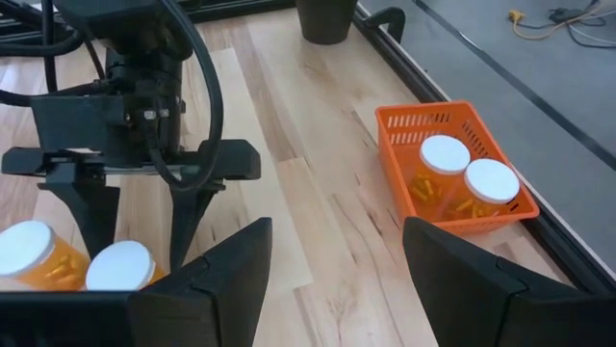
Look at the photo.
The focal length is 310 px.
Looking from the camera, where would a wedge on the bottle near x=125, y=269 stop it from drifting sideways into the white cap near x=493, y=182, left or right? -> right
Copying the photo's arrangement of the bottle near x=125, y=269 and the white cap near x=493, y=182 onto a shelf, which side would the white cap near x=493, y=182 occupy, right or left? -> right
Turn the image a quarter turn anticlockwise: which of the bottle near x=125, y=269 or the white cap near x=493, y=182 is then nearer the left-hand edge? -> the white cap
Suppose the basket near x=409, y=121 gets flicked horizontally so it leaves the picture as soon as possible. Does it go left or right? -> right
